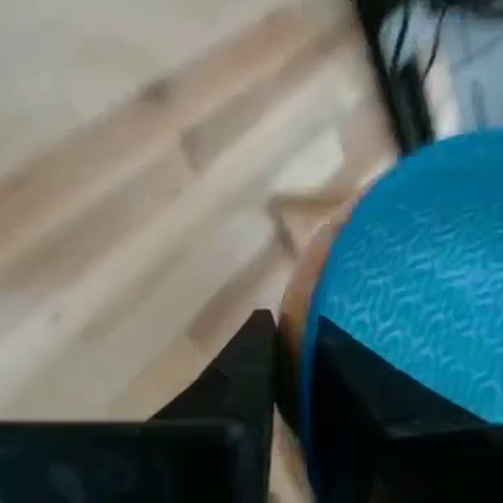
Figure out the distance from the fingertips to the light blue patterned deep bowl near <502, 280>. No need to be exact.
8 cm.

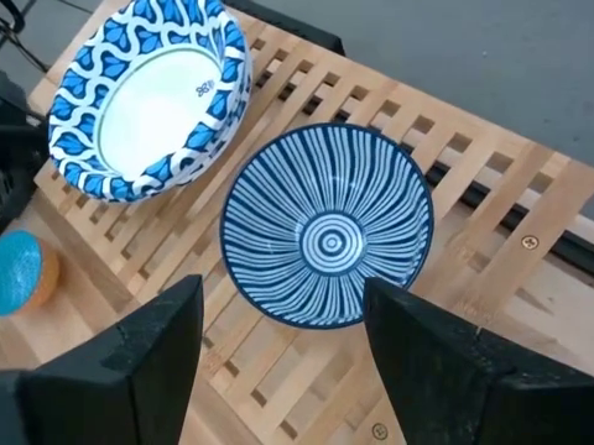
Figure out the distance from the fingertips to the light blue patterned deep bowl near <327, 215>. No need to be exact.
17 cm.

